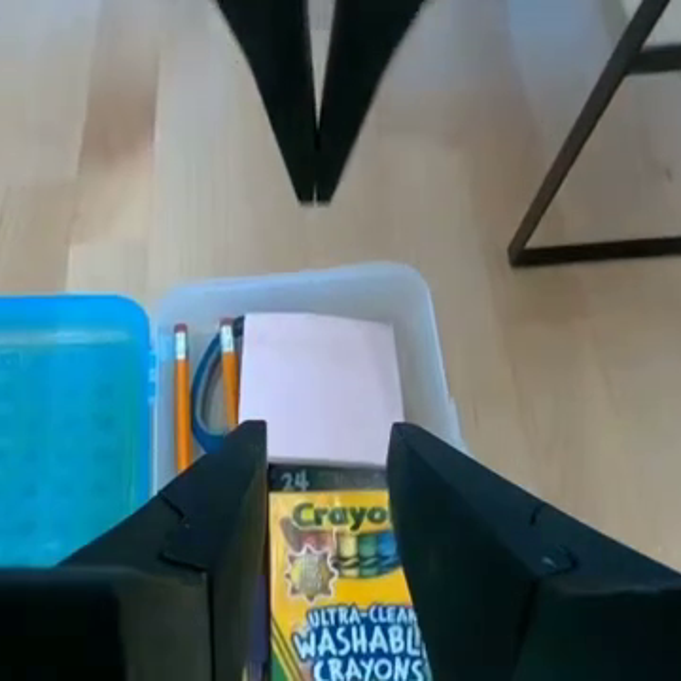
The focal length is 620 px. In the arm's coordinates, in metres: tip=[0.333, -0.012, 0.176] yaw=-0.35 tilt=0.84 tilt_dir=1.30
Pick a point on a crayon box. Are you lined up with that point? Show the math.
Crayon box: at (339, 566)
Where the gripper would land, going straight down: (332, 572)
Gap right in the picture ≈ 0.003 m
Gap up in the picture ≈ 0.002 m
Picture right, in the arm's axes = (cos(yaw), sin(yaw)) = (cos(-0.35), sin(-0.35)) = (0.939, -0.343)
Picture up, in the arm's axes = (-sin(yaw), cos(yaw)) = (0.343, 0.939)
Move = gap right × picture right + gap up × picture up = 0.003 × (0.939, -0.343) + 0.002 × (0.343, 0.939) = (0.004, 0.001) m
Goal = tip + move = (0.333, -0.012) + (0.004, 0.001) = (0.337, -0.011) m
Length of the move = √(0.004² + 0.001²) = 0.004 m
Lined up (within 0.02 m)? 0.004 < 0.02, so yes
